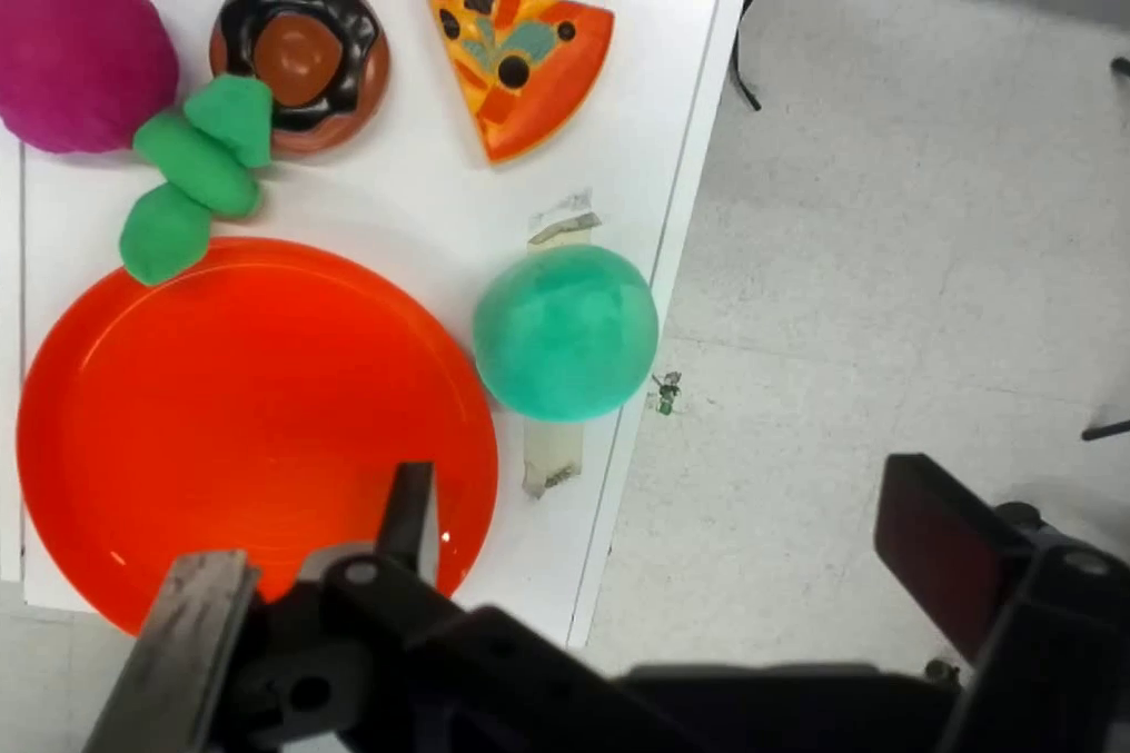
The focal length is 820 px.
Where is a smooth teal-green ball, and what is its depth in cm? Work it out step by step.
Position in the image: (566, 315)
Edges: (474, 333), (657, 333)
Size in pixels = 657 − 474 = 183 px
True size ≈ 6.5 cm
Depth = focal length × true size / size in pixels = 820 × 6.5 / 183 = 29.1 cm
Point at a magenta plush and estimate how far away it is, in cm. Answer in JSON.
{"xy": [77, 62], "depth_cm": 25.2}
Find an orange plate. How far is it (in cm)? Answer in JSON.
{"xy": [240, 387], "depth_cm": 32.9}
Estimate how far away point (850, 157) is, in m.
1.13
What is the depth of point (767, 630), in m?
1.39
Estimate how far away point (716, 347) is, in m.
1.22
